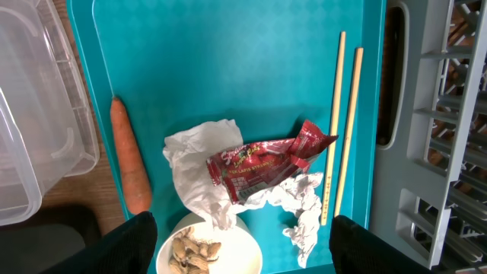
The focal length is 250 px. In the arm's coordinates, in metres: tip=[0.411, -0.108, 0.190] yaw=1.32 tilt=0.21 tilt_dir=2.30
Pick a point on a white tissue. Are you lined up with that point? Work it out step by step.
White tissue: at (215, 136)
Spot straight below the gripper: (224, 122)
Offset right in the image ≈ -0.010 m
Offset up in the image ≈ -0.015 m
Image right, in the arm's axes = (cos(yaw), sin(yaw)) = (cos(1.32), sin(1.32)) = (0.248, 0.969)
Image up, in the arm's axes = (-sin(yaw), cos(yaw)) = (-0.969, 0.248)
Move = offset right × image right + offset up × image up = -0.010 × (0.248, 0.969) + (-0.015) × (-0.969, 0.248) = (0.012, -0.013) m
Target = tip + move = (0.411, -0.108) + (0.012, -0.013) = (0.423, -0.121) m
Distance to move = √(0.012² + (-0.013)²) = 0.018 m
Lined up (within 0.02 m)? 0.018 < 0.02, so yes
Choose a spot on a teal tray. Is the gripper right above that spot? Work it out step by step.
Teal tray: at (202, 61)
Spot straight below the gripper: (224, 122)
Offset right in the image ≈ -0.022 m
Offset up in the image ≈ 0.062 m
Image right, in the arm's axes = (cos(yaw), sin(yaw)) = (cos(1.32), sin(1.32)) = (0.248, 0.969)
Image up, in the arm's axes = (-sin(yaw), cos(yaw)) = (-0.969, 0.248)
Move = offset right × image right + offset up × image up = -0.022 × (0.248, 0.969) + 0.062 × (-0.969, 0.248) = (-0.066, -0.006) m
Target = tip + move = (0.411, -0.108) + (-0.066, -0.006) = (0.345, -0.114) m
Distance to move = √((-0.066)² + (-0.006)²) = 0.066 m
Lined up (within 0.02 m)? 0.066 ≥ 0.02, so no
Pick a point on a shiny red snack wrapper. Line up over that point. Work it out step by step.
Shiny red snack wrapper: at (251, 167)
Spot straight below the gripper: (224, 122)
Offset right in the image ≈ 0.026 m
Offset up in the image ≈ -0.043 m
Image right, in the arm's axes = (cos(yaw), sin(yaw)) = (cos(1.32), sin(1.32)) = (0.248, 0.969)
Image up, in the arm's axes = (-sin(yaw), cos(yaw)) = (-0.969, 0.248)
Move = offset right × image right + offset up × image up = 0.026 × (0.248, 0.969) + (-0.043) × (-0.969, 0.248) = (0.048, 0.015) m
Target = tip + move = (0.411, -0.108) + (0.048, 0.015) = (0.459, -0.093) m
Distance to move = √(0.048² + 0.015²) = 0.050 m
Lined up before moving (within 0.02 m)? 0.050 ≥ 0.02, so no
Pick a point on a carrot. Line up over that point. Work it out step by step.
Carrot: at (138, 194)
Spot straight below the gripper: (224, 122)
Offset right in the image ≈ -0.094 m
Offset up in the image ≈ -0.074 m
Image right, in the arm's axes = (cos(yaw), sin(yaw)) = (cos(1.32), sin(1.32)) = (0.248, 0.969)
Image up, in the arm's axes = (-sin(yaw), cos(yaw)) = (-0.969, 0.248)
Move = offset right × image right + offset up × image up = -0.094 × (0.248, 0.969) + (-0.074) × (-0.969, 0.248) = (0.048, -0.109) m
Target = tip + move = (0.411, -0.108) + (0.048, -0.109) = (0.459, -0.217) m
Distance to move = √(0.048² + (-0.109)²) = 0.119 m
Lined up before moving (within 0.02 m)? 0.119 ≥ 0.02, so no
